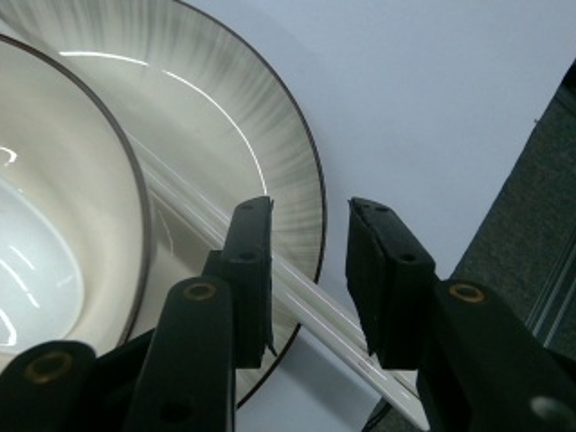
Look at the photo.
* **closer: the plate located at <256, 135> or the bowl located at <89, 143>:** The bowl.
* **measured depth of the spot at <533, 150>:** 43 inches.
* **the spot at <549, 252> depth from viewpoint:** 42 inches.
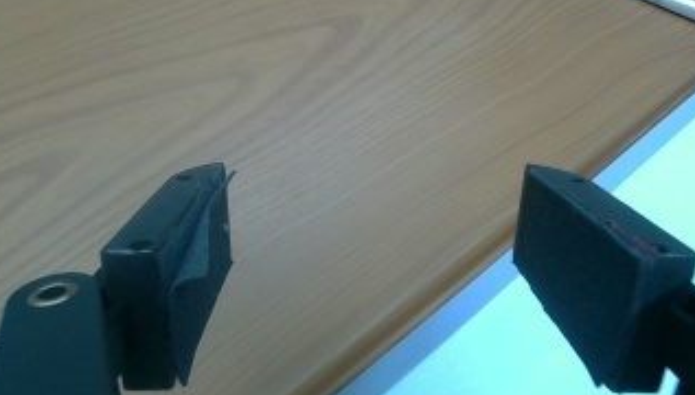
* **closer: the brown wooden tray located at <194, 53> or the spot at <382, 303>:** The spot at <382, 303>.
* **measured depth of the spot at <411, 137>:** 8 inches.
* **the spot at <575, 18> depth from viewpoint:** 10 inches.
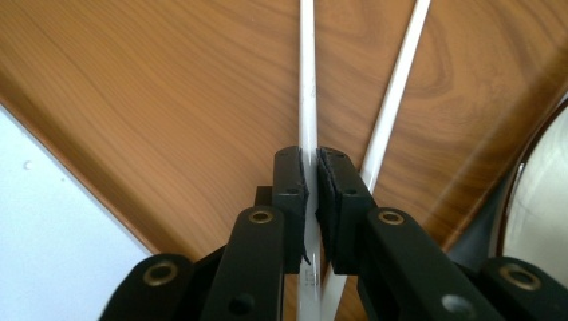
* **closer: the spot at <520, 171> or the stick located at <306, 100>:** The spot at <520, 171>.
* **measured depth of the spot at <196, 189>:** 5 inches.
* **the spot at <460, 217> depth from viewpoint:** 4 inches.
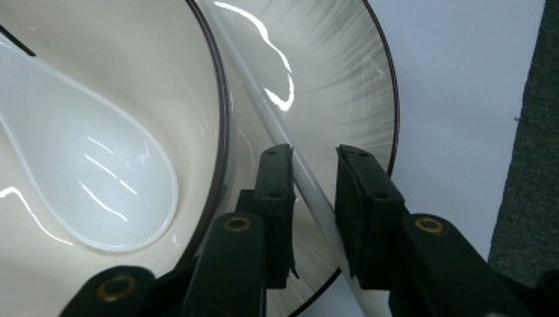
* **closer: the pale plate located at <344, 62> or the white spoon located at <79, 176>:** The white spoon.
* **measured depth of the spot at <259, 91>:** 5 inches.
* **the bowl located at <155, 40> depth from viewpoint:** 4 inches.
